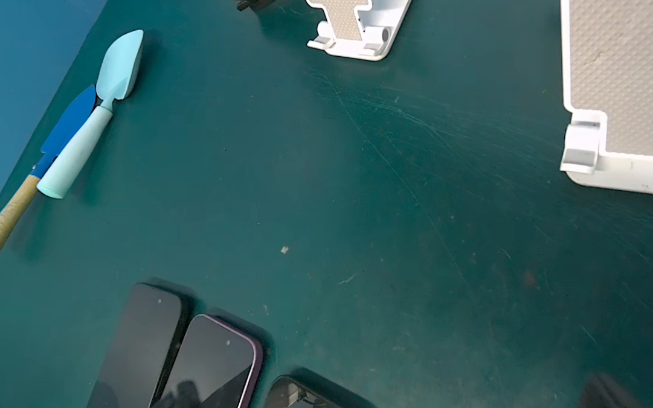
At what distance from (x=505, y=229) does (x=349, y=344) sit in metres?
0.112

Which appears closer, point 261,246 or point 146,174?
point 261,246

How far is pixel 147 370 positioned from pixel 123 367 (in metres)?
0.031

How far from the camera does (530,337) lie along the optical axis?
196 mm

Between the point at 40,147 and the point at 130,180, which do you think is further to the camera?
the point at 40,147

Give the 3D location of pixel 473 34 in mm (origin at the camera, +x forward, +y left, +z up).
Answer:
(266, -104, 112)

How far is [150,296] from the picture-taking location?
0.358m

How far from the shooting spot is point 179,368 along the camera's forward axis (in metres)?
0.315

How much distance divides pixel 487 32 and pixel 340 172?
0.454ft

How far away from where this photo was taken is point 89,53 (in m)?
0.607

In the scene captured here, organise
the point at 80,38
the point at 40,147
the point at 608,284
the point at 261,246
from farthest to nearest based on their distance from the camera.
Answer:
the point at 80,38 → the point at 40,147 → the point at 261,246 → the point at 608,284

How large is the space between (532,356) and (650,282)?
0.064 meters

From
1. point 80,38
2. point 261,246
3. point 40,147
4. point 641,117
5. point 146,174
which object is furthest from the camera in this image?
point 80,38

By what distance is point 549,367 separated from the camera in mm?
188

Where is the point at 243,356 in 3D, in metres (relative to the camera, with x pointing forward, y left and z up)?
(0.285, 0.051, -0.092)

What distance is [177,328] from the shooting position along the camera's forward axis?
0.328 meters

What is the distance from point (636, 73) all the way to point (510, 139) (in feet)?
0.278

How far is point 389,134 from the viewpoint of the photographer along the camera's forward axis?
0.923ft

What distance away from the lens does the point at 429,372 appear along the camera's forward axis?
220 millimetres

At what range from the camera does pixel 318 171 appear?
0.307 metres

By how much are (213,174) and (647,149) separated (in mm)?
319

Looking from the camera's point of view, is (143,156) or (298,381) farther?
(143,156)

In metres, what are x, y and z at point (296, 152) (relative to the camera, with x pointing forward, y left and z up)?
(0.325, 0.021, 0.040)
